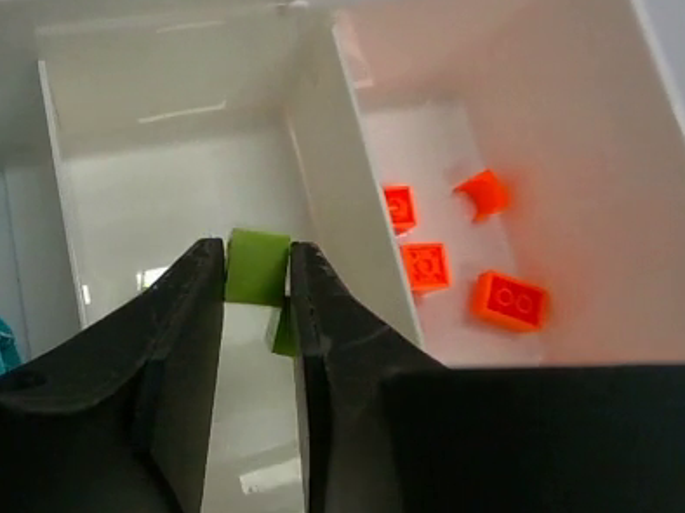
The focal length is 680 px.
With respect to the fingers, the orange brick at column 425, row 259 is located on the right.
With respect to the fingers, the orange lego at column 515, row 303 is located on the right.
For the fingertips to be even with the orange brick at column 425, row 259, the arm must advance 47 mm.
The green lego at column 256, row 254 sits 147 mm from the camera.
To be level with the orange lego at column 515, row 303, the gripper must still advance 41 mm.
